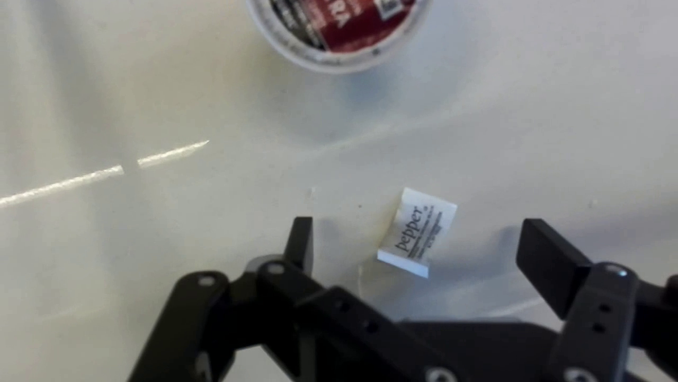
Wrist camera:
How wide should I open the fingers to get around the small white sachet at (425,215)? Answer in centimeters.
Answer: 2.2 cm.
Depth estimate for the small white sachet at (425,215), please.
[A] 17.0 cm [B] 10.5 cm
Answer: [A] 17.0 cm
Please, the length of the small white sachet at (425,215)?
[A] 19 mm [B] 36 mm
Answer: [B] 36 mm
